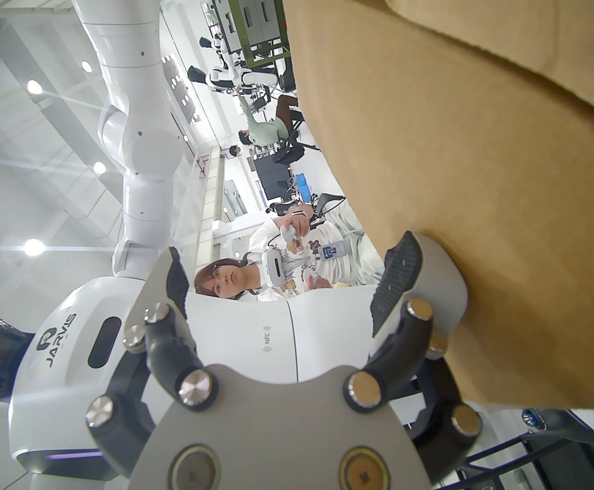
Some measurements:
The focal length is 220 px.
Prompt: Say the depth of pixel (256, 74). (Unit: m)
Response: That's 3.139 m.

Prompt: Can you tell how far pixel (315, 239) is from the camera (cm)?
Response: 93.1 cm.

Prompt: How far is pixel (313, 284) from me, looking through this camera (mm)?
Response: Estimated at 896 mm.

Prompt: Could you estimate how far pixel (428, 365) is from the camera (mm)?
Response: I'd estimate 76 mm.

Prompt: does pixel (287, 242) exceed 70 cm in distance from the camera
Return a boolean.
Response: true

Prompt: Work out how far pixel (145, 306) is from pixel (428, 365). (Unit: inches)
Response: About 4.3 in, straight-line.

